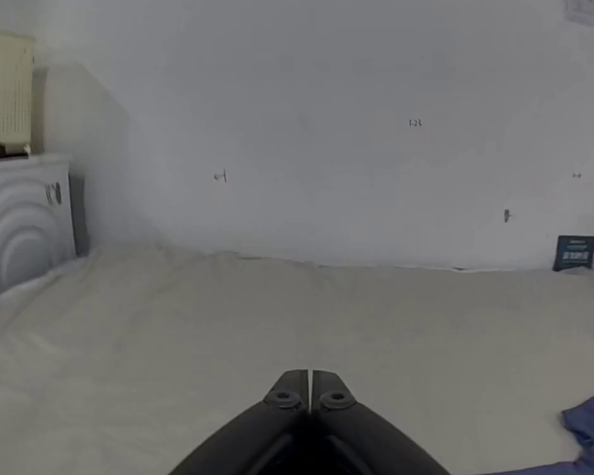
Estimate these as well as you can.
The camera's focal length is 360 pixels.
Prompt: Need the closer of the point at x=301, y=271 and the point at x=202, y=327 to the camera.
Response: the point at x=202, y=327

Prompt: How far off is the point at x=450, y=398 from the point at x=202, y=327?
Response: 474 mm

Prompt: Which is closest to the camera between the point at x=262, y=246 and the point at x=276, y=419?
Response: the point at x=276, y=419

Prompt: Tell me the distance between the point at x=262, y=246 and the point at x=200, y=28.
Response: 800 mm

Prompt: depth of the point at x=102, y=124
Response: 1245 mm

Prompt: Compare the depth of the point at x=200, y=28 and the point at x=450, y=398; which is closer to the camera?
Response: the point at x=450, y=398

